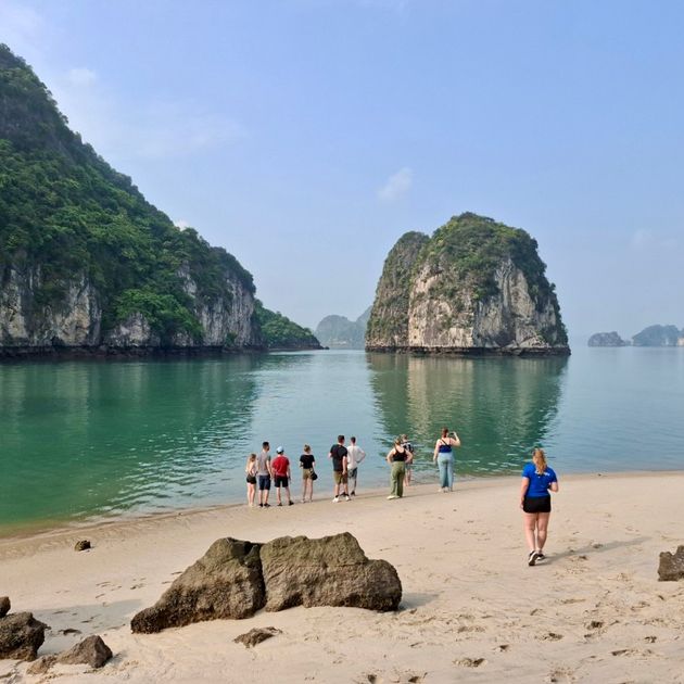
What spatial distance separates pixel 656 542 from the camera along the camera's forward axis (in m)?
9.62

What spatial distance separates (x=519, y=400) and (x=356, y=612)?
139 ft

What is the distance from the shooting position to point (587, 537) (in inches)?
395

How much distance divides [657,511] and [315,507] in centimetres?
842

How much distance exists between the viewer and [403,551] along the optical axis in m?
9.76

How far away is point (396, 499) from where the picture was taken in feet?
51.5

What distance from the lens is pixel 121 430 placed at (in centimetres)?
2902

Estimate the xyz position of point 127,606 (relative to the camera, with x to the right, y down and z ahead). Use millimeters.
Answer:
(-3115, 3841, 8039)

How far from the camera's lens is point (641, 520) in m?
11.4

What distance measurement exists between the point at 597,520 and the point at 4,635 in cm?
1048

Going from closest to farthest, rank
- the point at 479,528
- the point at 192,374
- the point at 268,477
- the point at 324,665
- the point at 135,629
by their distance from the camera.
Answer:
the point at 324,665, the point at 135,629, the point at 479,528, the point at 268,477, the point at 192,374

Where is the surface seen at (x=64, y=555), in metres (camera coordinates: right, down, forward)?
(-5.76, 4.43, 11.48)

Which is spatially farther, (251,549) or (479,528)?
(479,528)

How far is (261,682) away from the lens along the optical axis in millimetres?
5281

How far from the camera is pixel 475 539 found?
1026 centimetres

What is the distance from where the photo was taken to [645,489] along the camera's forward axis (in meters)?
15.8

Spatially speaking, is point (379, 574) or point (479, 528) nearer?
point (379, 574)

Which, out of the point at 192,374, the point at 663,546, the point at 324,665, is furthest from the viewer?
the point at 192,374

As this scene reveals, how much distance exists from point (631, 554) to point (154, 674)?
7338mm

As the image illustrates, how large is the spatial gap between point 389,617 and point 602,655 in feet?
7.52

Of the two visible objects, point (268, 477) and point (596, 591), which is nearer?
point (596, 591)

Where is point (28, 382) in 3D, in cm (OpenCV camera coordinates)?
(-2921, 380, 5159)

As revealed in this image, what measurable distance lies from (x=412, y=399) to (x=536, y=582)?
38.8 meters
